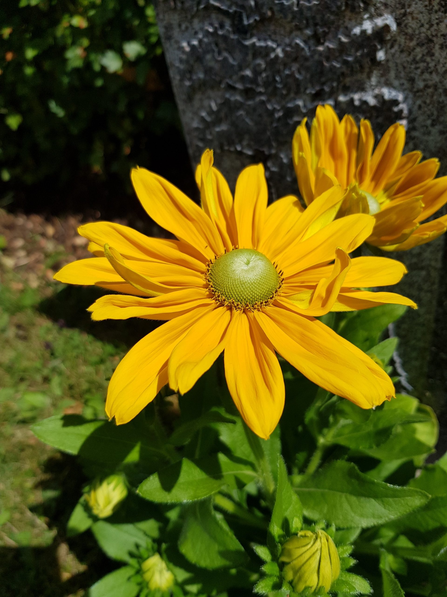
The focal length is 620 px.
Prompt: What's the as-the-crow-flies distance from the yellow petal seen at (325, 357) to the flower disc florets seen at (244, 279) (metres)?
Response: Roughly 0.040m.

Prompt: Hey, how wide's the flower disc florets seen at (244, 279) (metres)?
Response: Looks like 0.026m.

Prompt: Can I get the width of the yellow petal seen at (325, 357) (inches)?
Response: 0.6in wide.

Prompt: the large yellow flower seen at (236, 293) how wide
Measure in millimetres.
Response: About 119mm.

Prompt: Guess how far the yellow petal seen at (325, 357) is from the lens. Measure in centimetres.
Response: About 18.7cm.

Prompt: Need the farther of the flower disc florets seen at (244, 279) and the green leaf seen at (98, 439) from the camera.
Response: The green leaf lies farther out.

